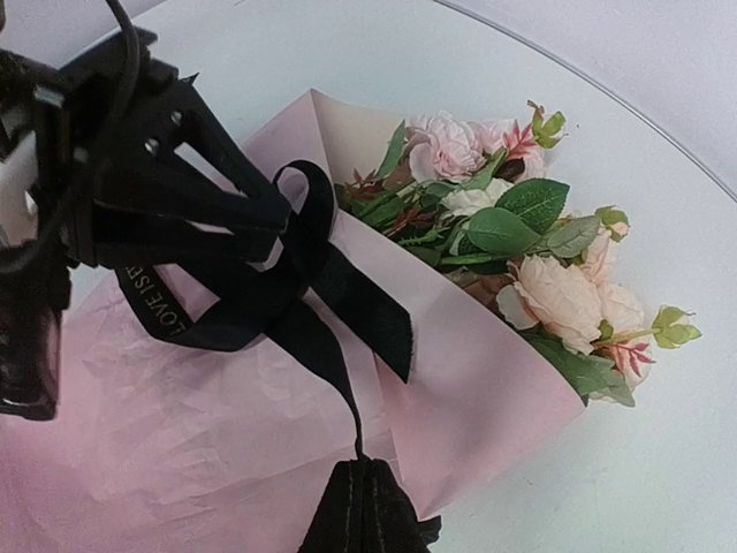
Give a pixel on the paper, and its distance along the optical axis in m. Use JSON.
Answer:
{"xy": [483, 369], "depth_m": 0.177}

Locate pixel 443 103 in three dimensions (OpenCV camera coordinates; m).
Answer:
(0.082, -0.169, 0.356)

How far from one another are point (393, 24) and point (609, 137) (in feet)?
0.96

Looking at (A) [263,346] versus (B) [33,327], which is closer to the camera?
(B) [33,327]

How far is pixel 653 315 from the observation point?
25.9cm

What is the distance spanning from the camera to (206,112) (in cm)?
15.3

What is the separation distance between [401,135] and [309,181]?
89mm

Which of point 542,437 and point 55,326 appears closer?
point 55,326

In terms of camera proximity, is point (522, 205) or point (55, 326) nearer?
point (55, 326)

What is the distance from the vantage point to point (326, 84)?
14.52 inches

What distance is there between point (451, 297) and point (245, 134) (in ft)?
0.83

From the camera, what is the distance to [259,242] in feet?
0.58

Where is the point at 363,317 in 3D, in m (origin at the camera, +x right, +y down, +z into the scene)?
(0.002, 0.020, 0.197)

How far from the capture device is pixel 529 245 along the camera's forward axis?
0.707 ft

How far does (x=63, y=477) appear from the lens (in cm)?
16.8

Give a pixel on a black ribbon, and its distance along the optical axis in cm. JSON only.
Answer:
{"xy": [346, 288], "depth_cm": 20.4}

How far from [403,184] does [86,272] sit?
0.26 metres

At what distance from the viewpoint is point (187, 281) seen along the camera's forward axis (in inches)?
8.58

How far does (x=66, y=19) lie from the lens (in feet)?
1.34
